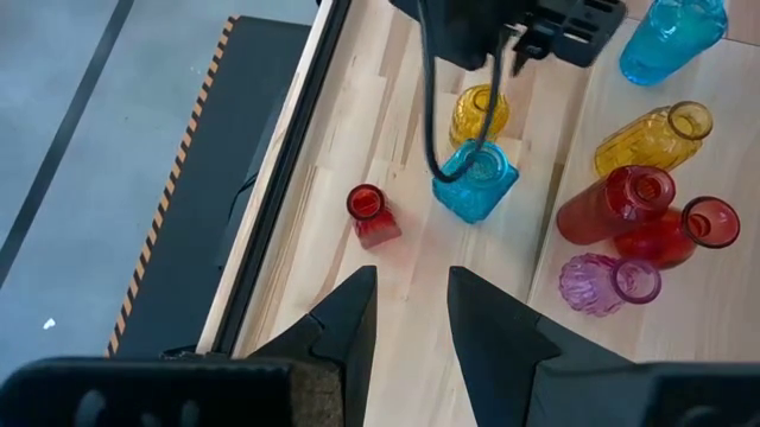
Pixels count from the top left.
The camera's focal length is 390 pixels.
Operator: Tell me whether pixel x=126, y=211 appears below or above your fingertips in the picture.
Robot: above
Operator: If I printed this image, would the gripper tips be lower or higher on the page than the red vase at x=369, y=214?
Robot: lower
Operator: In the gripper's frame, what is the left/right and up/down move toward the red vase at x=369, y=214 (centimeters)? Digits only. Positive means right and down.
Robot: (-2.3, 7.0)
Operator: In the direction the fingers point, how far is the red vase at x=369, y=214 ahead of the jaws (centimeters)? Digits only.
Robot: 25.6
